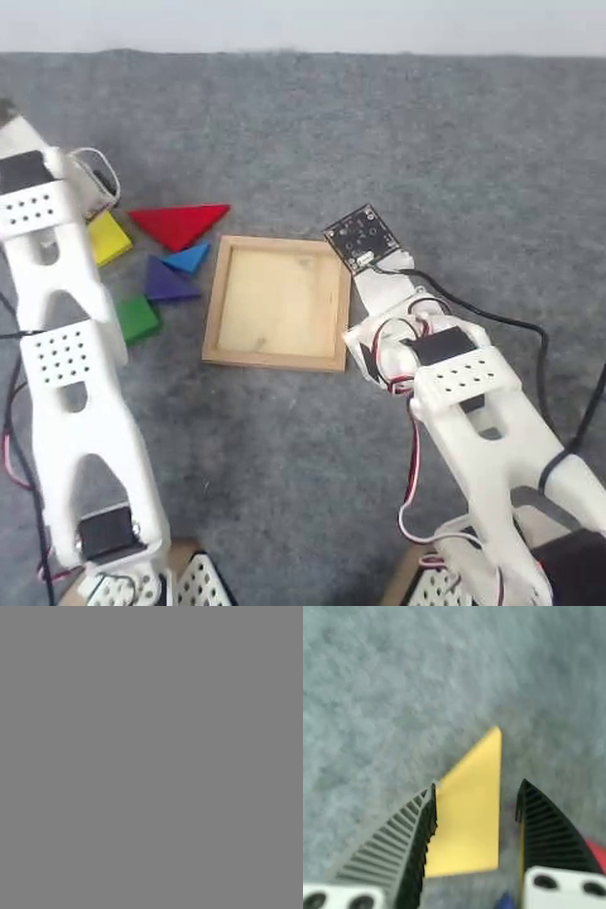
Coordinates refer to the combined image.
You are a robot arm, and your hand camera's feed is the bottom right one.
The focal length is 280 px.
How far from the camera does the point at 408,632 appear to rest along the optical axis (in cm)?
12.7

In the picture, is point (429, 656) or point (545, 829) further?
point (429, 656)

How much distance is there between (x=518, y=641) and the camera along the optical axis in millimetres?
135

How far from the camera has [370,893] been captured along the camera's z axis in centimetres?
7.0

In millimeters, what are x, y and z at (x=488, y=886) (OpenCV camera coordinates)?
(18, 68, 150)

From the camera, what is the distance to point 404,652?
0.418ft

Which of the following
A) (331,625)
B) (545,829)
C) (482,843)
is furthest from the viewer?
(482,843)

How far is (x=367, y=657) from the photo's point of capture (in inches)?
4.94

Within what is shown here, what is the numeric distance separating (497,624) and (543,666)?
0.029 m

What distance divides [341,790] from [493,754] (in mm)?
72

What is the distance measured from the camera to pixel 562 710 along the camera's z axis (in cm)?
14.2

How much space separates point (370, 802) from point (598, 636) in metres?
0.137

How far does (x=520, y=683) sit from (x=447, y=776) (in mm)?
57

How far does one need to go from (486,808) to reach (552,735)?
0.163 feet

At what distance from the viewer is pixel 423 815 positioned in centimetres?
10.6

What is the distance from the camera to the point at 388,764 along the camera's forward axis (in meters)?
0.132

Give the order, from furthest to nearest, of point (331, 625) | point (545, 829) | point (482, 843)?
point (482, 843), point (331, 625), point (545, 829)

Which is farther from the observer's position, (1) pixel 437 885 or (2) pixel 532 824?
(1) pixel 437 885

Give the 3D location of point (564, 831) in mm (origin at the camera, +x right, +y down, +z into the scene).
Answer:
(37, 25, 94)

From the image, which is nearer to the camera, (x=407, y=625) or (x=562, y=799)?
(x=407, y=625)

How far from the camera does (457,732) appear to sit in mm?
135

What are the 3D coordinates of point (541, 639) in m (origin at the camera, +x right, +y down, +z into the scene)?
(0.042, -0.056, 0.136)

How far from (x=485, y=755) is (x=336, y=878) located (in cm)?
8.2
